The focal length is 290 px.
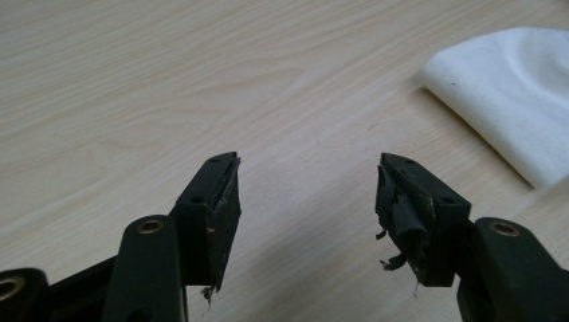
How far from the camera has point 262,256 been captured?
126 mm

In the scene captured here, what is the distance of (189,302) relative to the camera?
0.384 ft

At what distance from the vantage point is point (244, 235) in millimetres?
131

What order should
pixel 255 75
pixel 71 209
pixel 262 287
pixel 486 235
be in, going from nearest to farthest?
pixel 486 235 < pixel 262 287 < pixel 71 209 < pixel 255 75

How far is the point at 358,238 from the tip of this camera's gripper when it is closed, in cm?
3.8

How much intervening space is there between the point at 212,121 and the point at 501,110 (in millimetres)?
155

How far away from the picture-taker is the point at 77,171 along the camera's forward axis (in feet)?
0.500

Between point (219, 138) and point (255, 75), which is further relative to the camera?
point (255, 75)

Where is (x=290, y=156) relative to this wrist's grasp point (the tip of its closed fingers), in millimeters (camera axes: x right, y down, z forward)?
(-7, -10, 38)

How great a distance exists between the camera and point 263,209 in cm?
13.7

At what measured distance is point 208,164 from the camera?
8.8 centimetres

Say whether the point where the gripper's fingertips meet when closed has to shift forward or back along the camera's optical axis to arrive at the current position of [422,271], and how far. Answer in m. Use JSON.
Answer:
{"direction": "back", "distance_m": 0.040}

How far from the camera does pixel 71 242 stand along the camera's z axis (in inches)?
5.23

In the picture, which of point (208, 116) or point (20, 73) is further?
point (20, 73)

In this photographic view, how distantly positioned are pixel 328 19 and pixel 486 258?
195mm

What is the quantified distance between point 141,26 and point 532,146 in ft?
0.844

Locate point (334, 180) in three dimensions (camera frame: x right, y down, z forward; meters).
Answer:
(0.025, 0.009, 0.143)

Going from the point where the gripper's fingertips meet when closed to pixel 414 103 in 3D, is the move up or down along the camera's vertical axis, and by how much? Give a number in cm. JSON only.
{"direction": "up", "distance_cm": 4.0}

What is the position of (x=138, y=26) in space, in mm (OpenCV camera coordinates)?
(-109, -101, 216)

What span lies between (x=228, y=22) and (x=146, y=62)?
0.215ft

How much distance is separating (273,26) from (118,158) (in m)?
0.136

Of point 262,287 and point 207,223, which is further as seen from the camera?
point 262,287

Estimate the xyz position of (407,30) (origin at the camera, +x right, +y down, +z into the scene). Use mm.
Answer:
(85, -91, 201)

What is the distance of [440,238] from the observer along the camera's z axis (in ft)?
0.231

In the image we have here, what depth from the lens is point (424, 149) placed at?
0.150 m

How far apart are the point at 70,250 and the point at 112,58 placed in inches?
5.16

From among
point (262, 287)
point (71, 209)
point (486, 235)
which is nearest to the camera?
point (486, 235)
